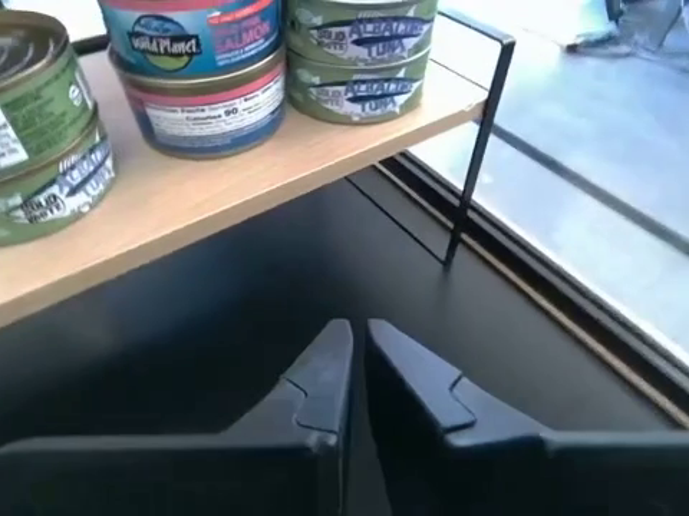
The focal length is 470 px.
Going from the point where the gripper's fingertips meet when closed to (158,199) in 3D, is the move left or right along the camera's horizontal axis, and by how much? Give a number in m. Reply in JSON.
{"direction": "left", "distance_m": 0.090}

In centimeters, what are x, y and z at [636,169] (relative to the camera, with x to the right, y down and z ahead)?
(112.6, -34.1, 185.6)

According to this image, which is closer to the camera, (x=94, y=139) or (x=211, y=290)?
(x=94, y=139)

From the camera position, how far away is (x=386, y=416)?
8.3 centimetres

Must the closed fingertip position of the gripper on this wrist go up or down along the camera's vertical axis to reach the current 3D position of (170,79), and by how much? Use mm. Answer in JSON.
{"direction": "up", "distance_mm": 95}

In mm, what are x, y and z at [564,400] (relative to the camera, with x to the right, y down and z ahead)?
(139, 91, 302)

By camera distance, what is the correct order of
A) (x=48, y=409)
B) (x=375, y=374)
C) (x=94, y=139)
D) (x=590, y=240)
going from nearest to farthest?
1. (x=375, y=374)
2. (x=94, y=139)
3. (x=48, y=409)
4. (x=590, y=240)

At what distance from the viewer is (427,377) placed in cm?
7.5

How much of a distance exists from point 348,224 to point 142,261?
0.241 metres

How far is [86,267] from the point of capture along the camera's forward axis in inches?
7.06

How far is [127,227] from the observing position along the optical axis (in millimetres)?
196

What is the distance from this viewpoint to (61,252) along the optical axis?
185 millimetres

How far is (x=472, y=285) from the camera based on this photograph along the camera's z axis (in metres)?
0.367

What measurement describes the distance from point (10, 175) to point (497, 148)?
1969 mm

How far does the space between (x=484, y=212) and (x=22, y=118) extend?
33.0 centimetres

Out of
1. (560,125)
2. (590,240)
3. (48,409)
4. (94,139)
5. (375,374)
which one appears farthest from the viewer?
(560,125)

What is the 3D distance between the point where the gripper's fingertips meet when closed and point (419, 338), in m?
0.231

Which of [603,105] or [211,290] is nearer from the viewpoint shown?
[211,290]

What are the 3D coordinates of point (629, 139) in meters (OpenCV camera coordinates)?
(1.182, -0.493, 1.997)

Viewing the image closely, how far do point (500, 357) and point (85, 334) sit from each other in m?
0.295

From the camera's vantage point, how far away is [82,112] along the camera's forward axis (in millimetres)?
185

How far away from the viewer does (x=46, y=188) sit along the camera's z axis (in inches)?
7.07

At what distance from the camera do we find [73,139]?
183 mm

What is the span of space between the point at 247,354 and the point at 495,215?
0.755 ft

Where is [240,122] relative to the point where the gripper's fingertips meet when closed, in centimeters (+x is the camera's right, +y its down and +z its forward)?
(-5.4, -8.3, 10.8)

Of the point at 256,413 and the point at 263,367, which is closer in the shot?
the point at 256,413

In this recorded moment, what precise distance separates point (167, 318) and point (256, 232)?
0.108m
